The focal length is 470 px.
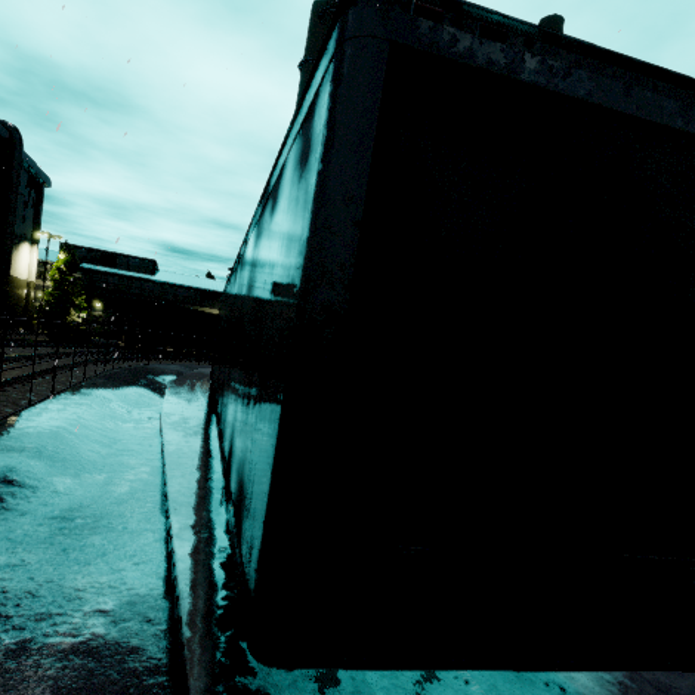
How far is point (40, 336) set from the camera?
3779cm

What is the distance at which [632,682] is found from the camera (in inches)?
154

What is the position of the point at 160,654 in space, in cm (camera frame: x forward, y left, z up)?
(367, 160, -262)

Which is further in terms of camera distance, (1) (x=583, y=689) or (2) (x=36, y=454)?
(2) (x=36, y=454)

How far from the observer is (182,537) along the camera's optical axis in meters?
4.95

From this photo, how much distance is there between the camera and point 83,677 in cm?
323

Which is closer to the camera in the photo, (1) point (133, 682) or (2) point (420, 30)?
(2) point (420, 30)

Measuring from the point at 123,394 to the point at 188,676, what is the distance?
14291mm

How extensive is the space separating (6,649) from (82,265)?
57663 mm

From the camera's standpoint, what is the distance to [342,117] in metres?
2.00

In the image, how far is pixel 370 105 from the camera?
200 centimetres

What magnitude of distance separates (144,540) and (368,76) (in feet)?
19.0

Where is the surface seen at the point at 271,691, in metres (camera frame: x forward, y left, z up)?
(2.92, 0.51, -2.29)

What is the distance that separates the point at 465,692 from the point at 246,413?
2585 millimetres

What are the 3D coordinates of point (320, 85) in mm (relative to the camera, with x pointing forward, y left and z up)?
(2363, 149, 1231)

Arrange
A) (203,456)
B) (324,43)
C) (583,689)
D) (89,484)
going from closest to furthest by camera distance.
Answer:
(324,43) < (583,689) < (89,484) < (203,456)

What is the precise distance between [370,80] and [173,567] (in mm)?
4472

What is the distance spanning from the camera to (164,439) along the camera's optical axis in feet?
30.5

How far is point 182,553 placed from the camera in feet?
15.0

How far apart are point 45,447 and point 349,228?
839cm

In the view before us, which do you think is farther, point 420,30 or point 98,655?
point 98,655

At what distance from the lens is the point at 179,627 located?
138 inches

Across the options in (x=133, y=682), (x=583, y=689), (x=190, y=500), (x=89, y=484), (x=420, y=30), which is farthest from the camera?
(x=89, y=484)
